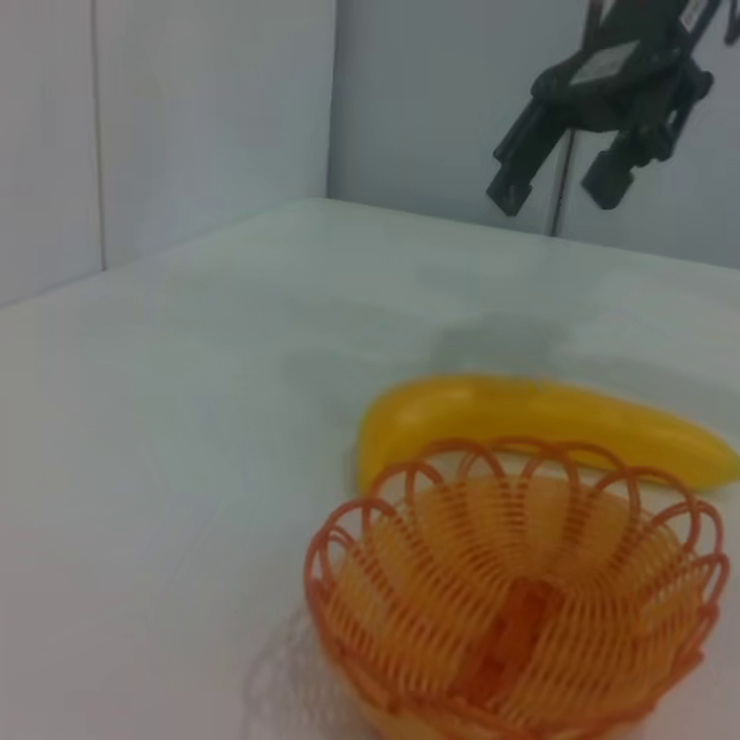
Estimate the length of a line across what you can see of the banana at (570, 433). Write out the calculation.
Real size ≈ 17.4 cm
Opposite edges: (359, 435), (709, 432)
Size in the image = √((709 − 359)² + (435 − 432)²) = 350 px
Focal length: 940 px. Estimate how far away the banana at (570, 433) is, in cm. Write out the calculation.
Distance from the camera = focal length × real size / size in the image = 940 × 17.4 / 350 = 46.7 cm
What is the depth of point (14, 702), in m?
0.306
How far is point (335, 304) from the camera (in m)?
0.703
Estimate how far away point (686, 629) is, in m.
0.305
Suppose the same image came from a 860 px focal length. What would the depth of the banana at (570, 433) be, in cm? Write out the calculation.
Distance from the camera = focal length × real size / size in the image = 860 × 17.4 / 350 = 42.8 cm
